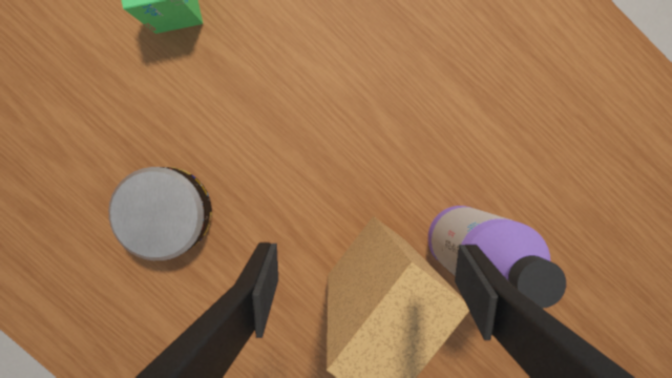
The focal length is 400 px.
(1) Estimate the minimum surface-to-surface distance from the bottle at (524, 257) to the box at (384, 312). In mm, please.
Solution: 22 mm
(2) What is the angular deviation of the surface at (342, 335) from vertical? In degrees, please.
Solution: 0°
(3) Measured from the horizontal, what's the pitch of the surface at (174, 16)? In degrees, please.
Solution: 90°
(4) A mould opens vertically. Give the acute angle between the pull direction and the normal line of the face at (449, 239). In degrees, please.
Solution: 90°
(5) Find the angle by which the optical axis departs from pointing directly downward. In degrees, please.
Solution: 4°
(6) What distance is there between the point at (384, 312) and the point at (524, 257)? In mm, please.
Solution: 105 mm
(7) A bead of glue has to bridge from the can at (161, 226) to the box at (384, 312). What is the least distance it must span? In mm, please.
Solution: 125 mm
